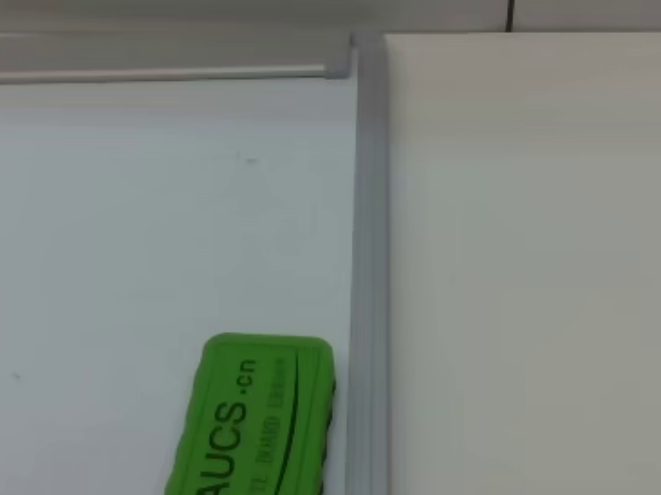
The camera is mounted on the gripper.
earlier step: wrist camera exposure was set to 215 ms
From the camera, how far is the surface at <544, 217>? No need to be exact. -> 544 millimeters
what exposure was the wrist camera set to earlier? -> the wrist camera exposure was set to 215 ms.
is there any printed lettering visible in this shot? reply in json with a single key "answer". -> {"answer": "yes"}
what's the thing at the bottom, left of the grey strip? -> a green whiteboard eraser
what is distance between the surface at <22, 84> and the eraser at <250, 452>
No need to be exact. -> 330 millimeters
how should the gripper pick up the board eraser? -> grip it by its two long sides with light pressure, then lift it straight off the surface.
When you look at this photo, can you tell me which of the two, the eraser at <250, 452> or the surface at <22, 84>, is positioned farther away from the camera that took it? -> the surface at <22, 84>
